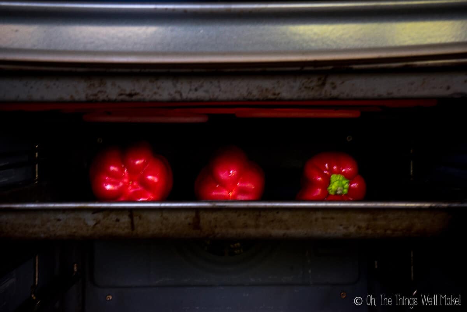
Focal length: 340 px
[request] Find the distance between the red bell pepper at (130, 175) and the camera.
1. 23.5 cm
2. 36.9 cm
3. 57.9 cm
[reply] 2
